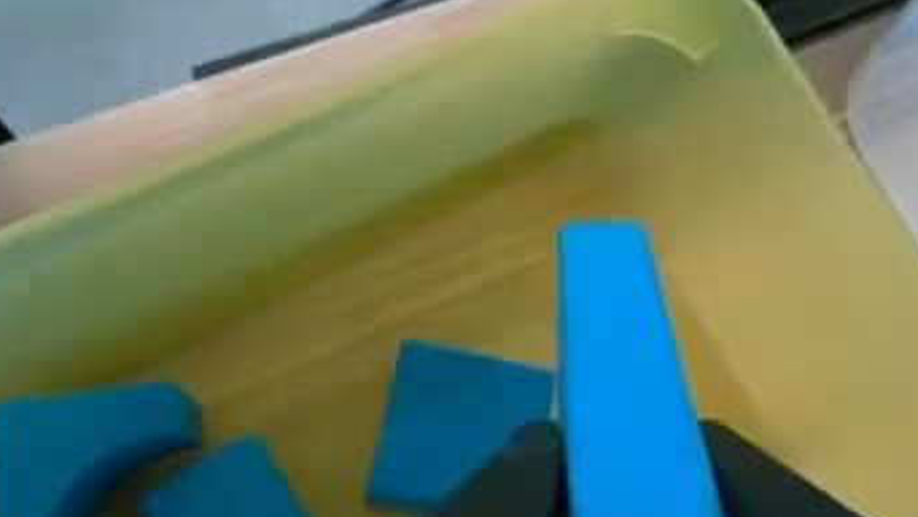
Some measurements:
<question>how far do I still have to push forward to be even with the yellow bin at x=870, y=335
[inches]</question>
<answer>2.2</answer>
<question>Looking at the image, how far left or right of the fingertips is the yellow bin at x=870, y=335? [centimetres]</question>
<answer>4.9 to the right</answer>
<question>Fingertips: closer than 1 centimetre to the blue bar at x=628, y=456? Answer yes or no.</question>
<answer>No</answer>
